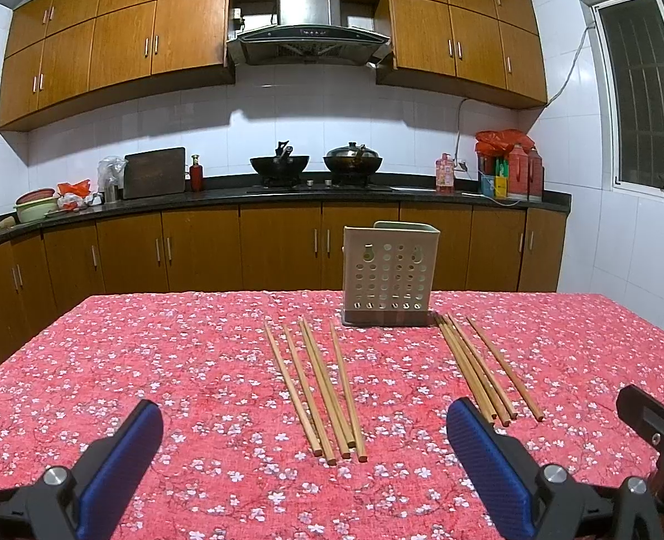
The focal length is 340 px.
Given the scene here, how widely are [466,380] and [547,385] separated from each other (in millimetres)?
107

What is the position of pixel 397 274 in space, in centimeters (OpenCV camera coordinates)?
(9.1, 0.5, 47.0)

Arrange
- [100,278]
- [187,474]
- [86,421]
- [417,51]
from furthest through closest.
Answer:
[417,51]
[100,278]
[86,421]
[187,474]

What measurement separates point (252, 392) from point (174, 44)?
1870 mm

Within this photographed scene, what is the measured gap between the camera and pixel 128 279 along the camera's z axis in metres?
1.493

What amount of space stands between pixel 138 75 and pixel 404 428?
1975 mm

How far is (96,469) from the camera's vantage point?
0.190 feet

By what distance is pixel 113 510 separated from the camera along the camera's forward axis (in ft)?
0.186

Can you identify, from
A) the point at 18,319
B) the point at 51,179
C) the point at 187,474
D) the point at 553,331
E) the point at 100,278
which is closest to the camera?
the point at 187,474

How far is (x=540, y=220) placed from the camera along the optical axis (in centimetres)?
173.4

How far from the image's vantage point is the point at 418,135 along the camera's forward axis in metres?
2.077

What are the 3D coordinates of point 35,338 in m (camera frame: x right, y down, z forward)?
(-0.466, 0.094, 0.384)

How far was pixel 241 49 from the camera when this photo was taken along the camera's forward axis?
155.6cm

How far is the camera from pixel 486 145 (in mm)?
2015

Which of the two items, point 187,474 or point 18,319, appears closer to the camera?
point 187,474

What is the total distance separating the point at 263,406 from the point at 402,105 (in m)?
2.158

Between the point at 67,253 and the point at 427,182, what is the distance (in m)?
2.175

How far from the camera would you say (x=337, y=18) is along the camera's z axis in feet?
5.067

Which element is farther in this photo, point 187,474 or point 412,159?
point 412,159

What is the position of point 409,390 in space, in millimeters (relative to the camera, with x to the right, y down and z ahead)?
(82, 122, 333)

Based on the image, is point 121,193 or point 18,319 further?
point 121,193

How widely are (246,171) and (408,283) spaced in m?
1.741

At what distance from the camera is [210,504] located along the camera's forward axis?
0.185 metres
